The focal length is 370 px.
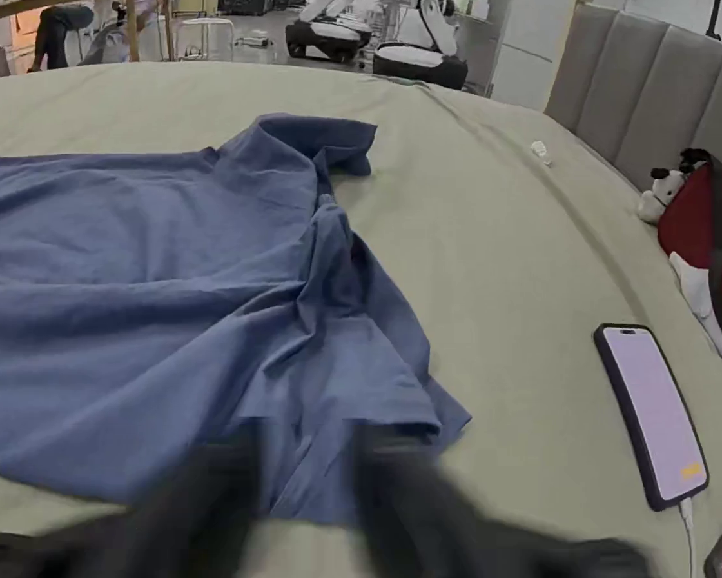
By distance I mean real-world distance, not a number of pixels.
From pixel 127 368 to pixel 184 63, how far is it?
32.03 inches

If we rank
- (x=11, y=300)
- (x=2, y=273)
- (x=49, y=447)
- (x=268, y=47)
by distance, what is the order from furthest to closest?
(x=268, y=47) > (x=2, y=273) > (x=11, y=300) > (x=49, y=447)

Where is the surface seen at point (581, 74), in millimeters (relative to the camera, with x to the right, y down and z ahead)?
(561, -502, 701)

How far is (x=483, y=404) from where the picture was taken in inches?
8.28

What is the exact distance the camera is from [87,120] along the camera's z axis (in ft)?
1.27

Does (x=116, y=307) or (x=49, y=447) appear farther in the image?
(x=116, y=307)

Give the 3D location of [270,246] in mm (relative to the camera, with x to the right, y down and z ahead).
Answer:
(-63, -29, 251)

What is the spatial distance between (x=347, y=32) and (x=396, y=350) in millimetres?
3526

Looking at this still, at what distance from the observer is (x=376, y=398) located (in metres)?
0.18

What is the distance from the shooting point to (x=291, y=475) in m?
0.15

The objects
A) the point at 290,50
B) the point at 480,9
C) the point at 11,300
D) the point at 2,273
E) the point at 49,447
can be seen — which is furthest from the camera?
the point at 290,50

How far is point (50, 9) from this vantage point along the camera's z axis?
127.6 centimetres

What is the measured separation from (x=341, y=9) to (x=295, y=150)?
3754 millimetres

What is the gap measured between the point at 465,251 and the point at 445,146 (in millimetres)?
250

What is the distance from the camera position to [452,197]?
1.258 ft

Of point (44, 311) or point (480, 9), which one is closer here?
point (44, 311)

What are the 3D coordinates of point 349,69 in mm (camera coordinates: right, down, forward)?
(-60, -1959, 2904)

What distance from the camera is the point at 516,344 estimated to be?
250 millimetres

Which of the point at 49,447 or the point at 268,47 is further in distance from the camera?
the point at 268,47

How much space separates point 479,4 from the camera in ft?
7.96

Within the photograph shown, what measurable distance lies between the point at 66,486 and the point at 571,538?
0.26 meters

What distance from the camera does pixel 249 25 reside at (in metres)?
4.84

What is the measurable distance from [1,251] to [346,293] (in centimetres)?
27.8
